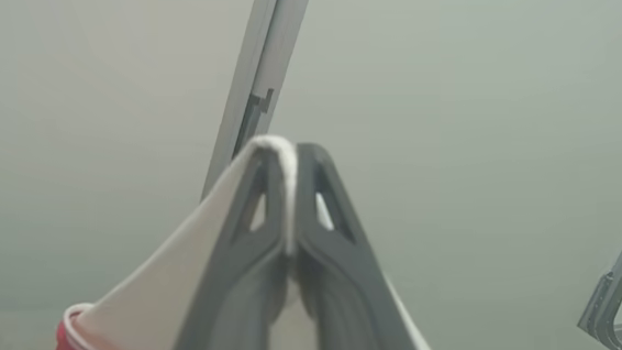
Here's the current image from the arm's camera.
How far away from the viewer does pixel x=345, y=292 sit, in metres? approx. 0.073 metres
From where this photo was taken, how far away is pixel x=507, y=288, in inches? approx. 43.2 inches
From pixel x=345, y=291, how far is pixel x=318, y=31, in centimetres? approx. 64.2 centimetres
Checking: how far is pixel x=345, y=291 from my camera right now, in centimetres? approx. 7.3 centimetres
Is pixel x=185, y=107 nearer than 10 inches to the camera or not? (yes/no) no
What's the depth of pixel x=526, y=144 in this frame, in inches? approx. 37.0 inches
